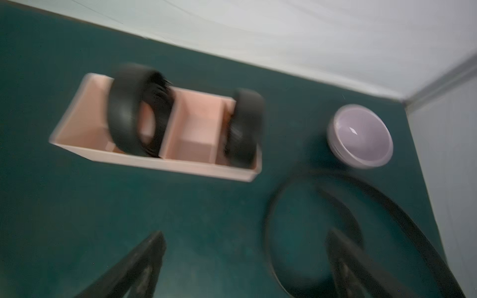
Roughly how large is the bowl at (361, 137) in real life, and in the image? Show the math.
Physical size ~ 12.6 cm
Edges: (343, 163), (377, 115)
Size in pixels = sqrt((377 - 343)**2 + (163 - 115)**2) = 59 px
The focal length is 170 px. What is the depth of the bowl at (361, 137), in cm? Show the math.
Distance = focal length * physical size / size in pixels = 170 * 12.6 / 59 = 36.3 cm
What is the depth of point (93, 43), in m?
0.403
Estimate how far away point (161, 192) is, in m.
0.301
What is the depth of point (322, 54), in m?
0.400
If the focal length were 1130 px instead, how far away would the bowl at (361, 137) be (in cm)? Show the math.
Distance = focal length * physical size / size in pixels = 1130 * 12.6 / 59 = 241.3 cm
